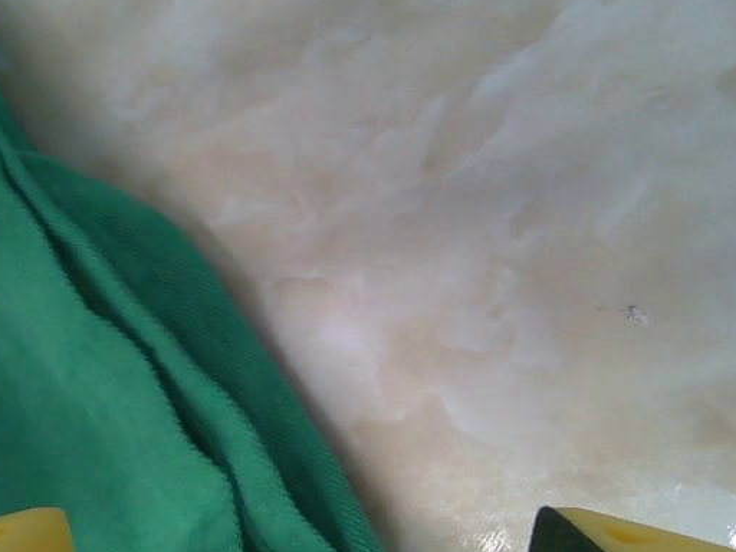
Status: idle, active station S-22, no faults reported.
> What's the distance to the spot at (15,331) from the camera position? (Unit: centimetres) No need to be exact. Reply in plain English.
The spot at (15,331) sits about 21 centimeters away.
> Align with the spot at (15,331): left or right? Reply in plain English.
The spot at (15,331)? left.
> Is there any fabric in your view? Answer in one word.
Yes
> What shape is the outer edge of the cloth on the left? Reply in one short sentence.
Its outer edge is a gentle curve that slopes down to the right.
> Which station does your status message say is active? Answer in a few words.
Station S-22
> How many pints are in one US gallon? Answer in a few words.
Eight pints
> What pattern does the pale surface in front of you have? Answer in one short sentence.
It has a cloudy, marble-like pattern.
